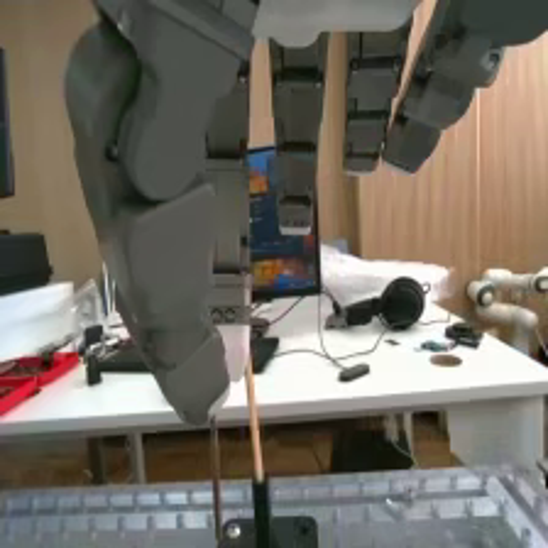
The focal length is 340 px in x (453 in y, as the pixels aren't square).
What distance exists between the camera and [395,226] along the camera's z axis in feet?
7.78

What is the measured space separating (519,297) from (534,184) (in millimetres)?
612

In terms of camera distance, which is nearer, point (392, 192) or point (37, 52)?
point (392, 192)

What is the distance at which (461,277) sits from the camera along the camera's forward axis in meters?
2.39

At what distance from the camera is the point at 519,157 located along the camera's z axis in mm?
2351

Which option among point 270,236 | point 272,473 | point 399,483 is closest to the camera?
point 399,483

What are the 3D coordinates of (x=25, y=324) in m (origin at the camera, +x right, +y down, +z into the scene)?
(-0.787, 0.121, 1.037)

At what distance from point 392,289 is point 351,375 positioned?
0.29 m

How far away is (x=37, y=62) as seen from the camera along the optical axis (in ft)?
8.76

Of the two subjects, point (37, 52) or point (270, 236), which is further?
point (37, 52)

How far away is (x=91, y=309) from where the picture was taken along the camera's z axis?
1035mm

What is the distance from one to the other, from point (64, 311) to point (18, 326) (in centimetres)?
17.4

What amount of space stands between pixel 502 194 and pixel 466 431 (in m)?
2.27

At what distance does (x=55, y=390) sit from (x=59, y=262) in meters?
2.50

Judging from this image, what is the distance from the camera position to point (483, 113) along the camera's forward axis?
2.34 meters

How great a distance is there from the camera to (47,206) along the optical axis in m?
2.76

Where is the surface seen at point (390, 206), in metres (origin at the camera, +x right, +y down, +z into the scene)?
(0.795, -0.351, 2.364)

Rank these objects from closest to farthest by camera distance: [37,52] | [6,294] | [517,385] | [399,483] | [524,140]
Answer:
[399,483] → [517,385] → [6,294] → [524,140] → [37,52]

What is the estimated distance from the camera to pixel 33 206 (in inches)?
108.85

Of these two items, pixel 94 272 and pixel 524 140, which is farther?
pixel 94 272

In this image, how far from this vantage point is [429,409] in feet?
1.89

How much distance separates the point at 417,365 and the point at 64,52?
316.8 cm

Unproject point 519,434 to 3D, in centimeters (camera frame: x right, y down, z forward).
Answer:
(40.3, 20.3, 55.3)
